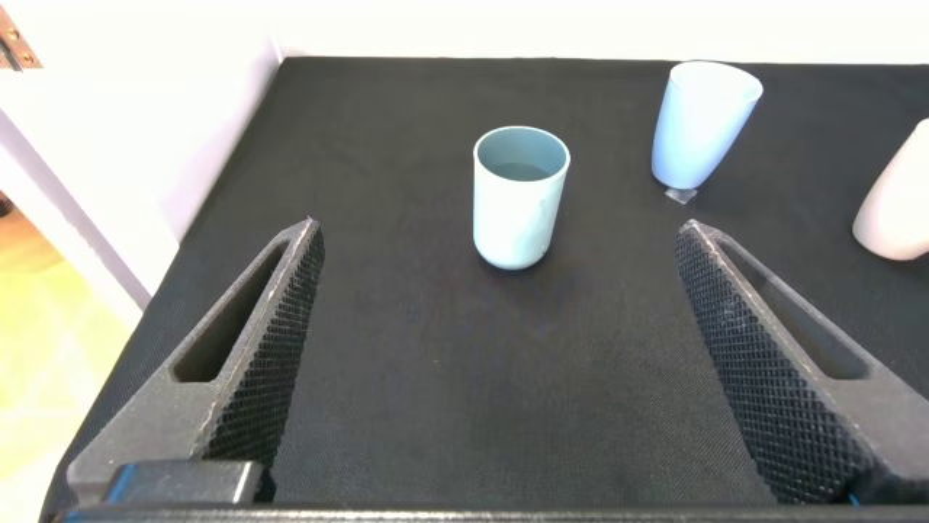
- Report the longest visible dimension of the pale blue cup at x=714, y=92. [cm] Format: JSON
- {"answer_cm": 11.7}
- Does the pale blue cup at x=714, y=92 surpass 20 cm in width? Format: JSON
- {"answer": false}
